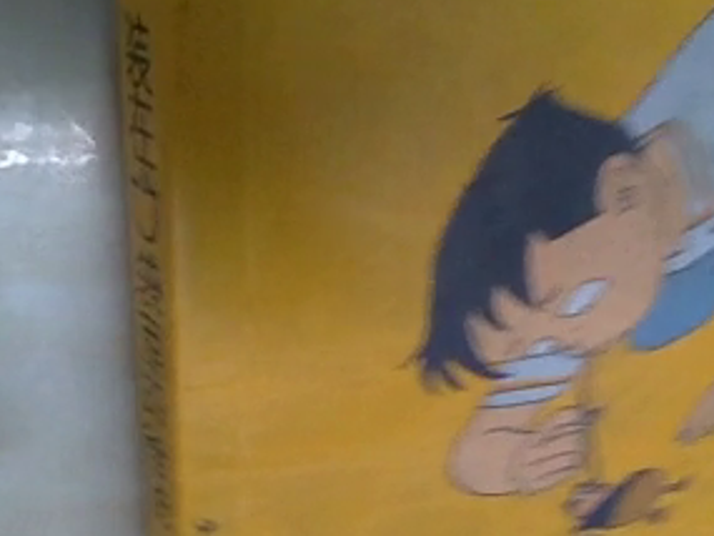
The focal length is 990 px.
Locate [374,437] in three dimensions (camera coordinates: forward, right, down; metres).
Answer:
(0.116, 0.002, 0.020)

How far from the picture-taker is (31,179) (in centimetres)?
9.5

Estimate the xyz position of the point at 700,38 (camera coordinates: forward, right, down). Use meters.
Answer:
(0.104, 0.036, -0.024)

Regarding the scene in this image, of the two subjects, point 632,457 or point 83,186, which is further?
point 632,457

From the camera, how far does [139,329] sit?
0.352 feet

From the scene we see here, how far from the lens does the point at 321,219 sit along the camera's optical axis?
0.096 m

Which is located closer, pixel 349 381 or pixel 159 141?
pixel 159 141

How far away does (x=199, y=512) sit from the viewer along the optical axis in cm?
11.1

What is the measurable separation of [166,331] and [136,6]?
31 millimetres

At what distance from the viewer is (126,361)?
11.1cm

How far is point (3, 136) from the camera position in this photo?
0.092 metres

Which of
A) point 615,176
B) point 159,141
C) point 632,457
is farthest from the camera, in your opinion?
point 632,457

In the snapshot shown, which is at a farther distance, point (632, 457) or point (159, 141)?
point (632, 457)

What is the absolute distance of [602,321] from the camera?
12.3cm

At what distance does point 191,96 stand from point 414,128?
0.072ft

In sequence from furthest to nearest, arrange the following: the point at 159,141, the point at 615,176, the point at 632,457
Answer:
the point at 632,457 > the point at 615,176 > the point at 159,141

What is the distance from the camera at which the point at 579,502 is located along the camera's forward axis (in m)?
0.144

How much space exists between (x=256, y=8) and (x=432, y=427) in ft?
0.189

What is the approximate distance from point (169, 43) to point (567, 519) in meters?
0.096

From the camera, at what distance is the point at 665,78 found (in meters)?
0.105

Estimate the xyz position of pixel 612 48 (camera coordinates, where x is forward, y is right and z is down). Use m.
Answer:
(0.099, 0.025, -0.021)

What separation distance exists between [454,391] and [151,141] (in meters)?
0.050

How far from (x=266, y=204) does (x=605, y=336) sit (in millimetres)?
53
